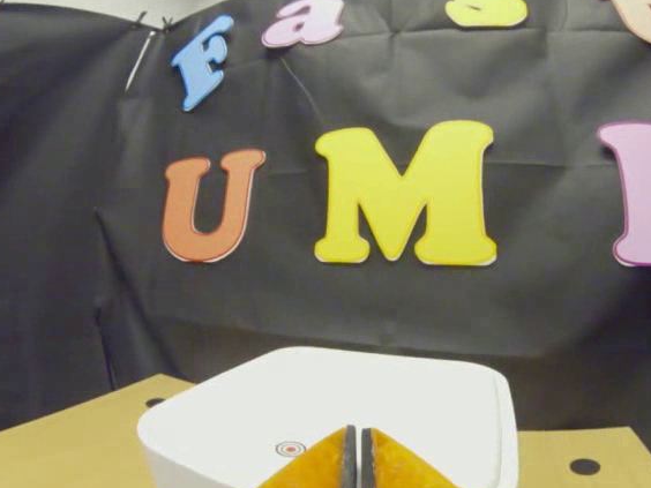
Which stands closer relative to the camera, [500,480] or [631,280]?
[500,480]

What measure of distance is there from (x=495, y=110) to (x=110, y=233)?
1.047m

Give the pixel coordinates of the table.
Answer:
[60, 479]

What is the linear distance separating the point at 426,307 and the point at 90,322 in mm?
963

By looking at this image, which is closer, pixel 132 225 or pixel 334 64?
pixel 334 64

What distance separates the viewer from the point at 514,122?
22.99 inches

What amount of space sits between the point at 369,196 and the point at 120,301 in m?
0.786

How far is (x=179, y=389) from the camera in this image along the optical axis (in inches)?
30.84

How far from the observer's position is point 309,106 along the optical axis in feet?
2.570

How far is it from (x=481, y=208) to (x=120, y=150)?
3.496 feet

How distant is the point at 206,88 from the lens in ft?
3.071

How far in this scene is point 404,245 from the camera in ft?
2.159

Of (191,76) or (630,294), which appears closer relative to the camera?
(630,294)

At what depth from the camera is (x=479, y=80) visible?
2.041 feet

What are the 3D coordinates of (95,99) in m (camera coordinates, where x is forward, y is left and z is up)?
(0.971, 0.791, 0.577)

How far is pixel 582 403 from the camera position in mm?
486

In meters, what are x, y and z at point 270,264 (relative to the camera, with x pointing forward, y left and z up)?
(0.769, 0.116, -0.048)

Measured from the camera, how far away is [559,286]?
513 mm
